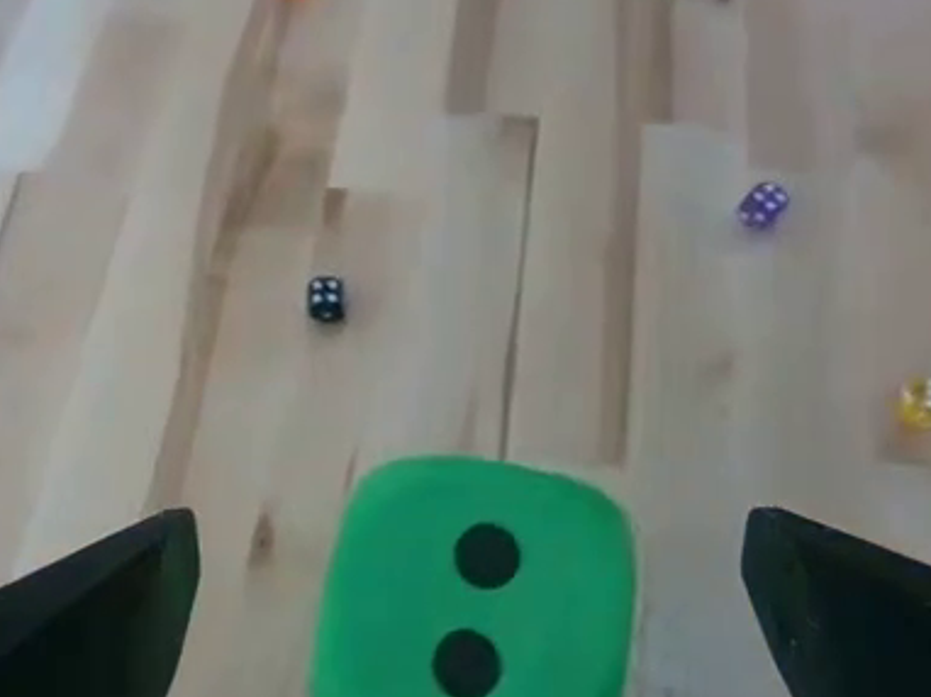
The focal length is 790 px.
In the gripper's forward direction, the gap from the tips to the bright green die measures 6.2 centimeters.
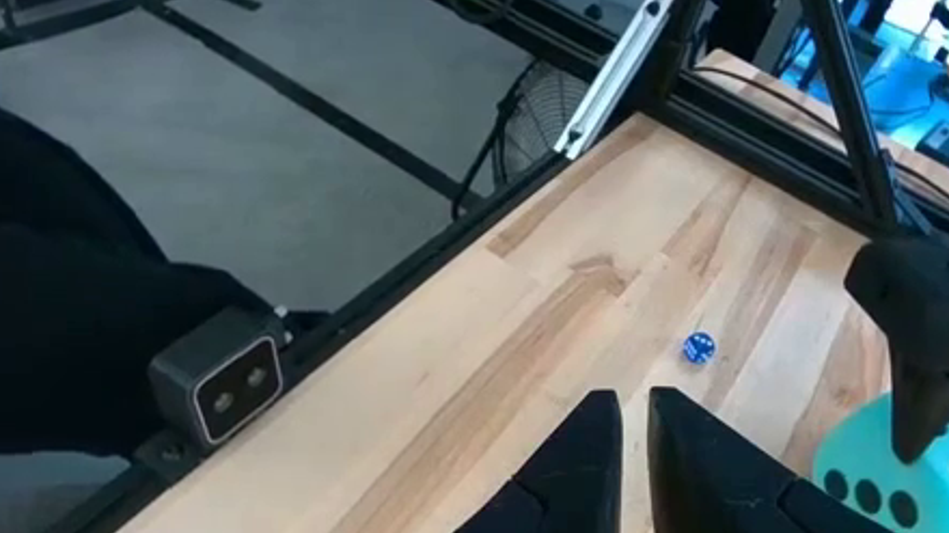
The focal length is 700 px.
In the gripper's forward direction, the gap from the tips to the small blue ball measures 30.3 centimeters.
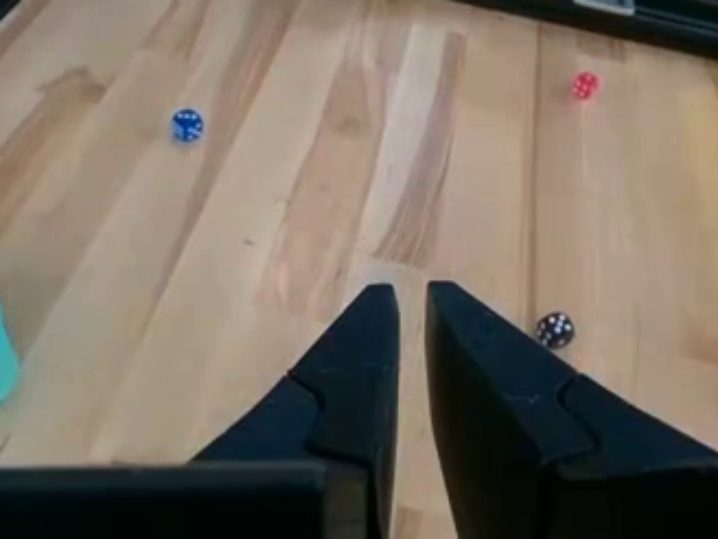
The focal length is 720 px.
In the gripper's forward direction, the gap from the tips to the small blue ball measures 32.1 centimeters.
